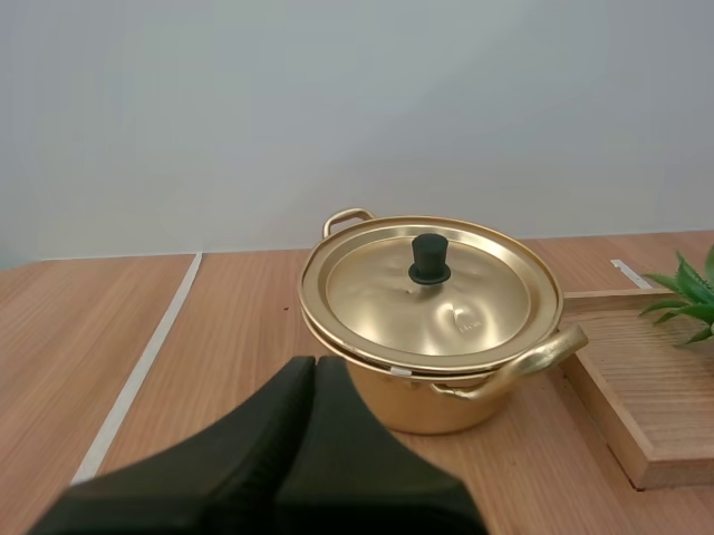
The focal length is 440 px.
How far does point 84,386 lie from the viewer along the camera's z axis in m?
0.316

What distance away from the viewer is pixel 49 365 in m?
0.336

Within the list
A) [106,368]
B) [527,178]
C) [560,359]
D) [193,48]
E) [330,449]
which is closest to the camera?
[330,449]

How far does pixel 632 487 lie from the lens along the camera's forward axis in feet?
0.787

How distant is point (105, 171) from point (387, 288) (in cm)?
33.7

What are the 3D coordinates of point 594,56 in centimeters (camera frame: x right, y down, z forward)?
(21.9, -20.1, 40.9)

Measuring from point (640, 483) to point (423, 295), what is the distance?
158 mm

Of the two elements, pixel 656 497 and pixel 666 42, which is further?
pixel 666 42

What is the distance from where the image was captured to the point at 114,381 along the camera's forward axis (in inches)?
12.60

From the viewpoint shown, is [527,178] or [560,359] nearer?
[560,359]

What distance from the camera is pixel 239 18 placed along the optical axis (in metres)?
0.374

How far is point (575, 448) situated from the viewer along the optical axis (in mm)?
262

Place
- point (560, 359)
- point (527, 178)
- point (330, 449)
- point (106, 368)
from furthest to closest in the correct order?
point (527, 178) > point (106, 368) > point (560, 359) > point (330, 449)

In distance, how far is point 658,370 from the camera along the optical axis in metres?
0.305

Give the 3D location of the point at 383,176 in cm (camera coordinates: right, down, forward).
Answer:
(1.9, -9.5, 45.9)

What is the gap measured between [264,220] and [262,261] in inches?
1.79

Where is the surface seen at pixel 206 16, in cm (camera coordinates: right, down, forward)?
(-13.7, -21.7, 37.2)

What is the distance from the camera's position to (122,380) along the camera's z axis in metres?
0.321

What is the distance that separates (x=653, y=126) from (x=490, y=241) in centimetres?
26.9

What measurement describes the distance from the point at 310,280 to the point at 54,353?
0.232 metres

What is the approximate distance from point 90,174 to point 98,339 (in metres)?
0.181

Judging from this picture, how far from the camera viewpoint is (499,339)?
24.3 cm
